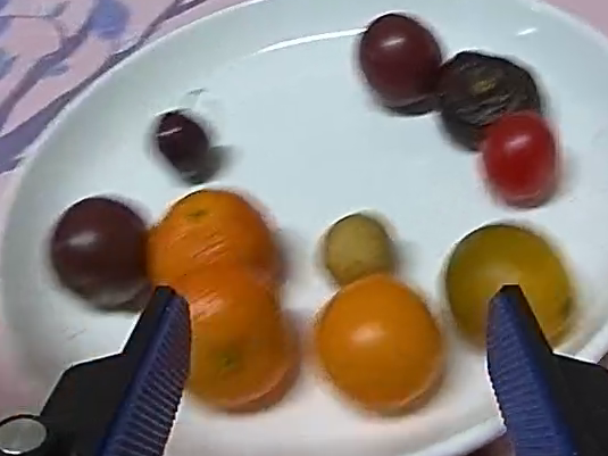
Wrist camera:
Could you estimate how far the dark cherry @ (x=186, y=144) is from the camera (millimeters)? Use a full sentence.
The estimated depth of the dark cherry @ (x=186, y=144) from the camera is 287 mm.

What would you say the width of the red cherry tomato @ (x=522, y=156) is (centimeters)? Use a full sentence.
Edge to edge, the red cherry tomato @ (x=522, y=156) spans 2.8 cm.

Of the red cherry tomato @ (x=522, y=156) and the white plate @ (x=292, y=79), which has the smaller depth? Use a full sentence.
In this photo, of the red cherry tomato @ (x=522, y=156) and the white plate @ (x=292, y=79), the one closer to the camera is the red cherry tomato.

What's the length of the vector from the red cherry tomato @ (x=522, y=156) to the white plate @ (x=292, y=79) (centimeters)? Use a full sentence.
The red cherry tomato @ (x=522, y=156) and the white plate @ (x=292, y=79) are 13.6 cm apart.

